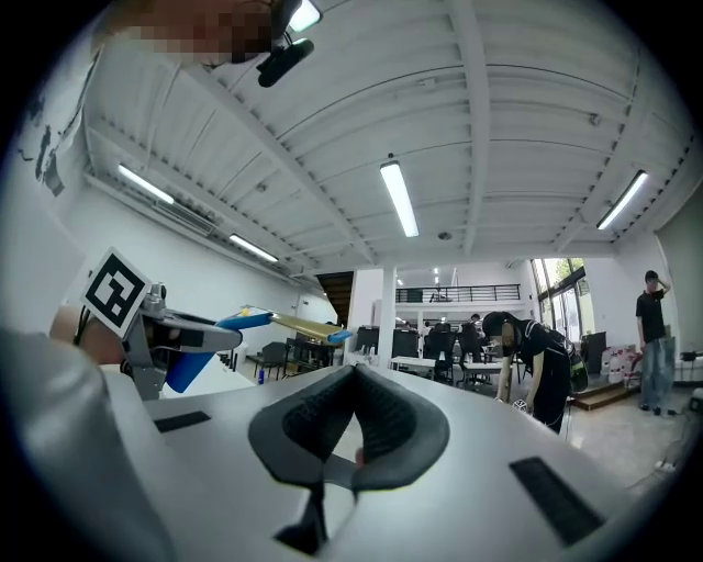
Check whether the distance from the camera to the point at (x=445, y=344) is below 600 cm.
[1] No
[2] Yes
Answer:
2
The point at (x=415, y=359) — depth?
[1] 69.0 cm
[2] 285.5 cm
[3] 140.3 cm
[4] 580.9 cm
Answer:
2
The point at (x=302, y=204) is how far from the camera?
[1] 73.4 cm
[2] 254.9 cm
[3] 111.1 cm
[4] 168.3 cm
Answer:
2
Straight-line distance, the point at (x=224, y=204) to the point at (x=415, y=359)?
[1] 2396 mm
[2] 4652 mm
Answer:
2
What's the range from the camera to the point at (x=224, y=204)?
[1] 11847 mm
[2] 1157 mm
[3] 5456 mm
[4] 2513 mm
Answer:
4
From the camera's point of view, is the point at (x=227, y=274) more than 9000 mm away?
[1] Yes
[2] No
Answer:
2
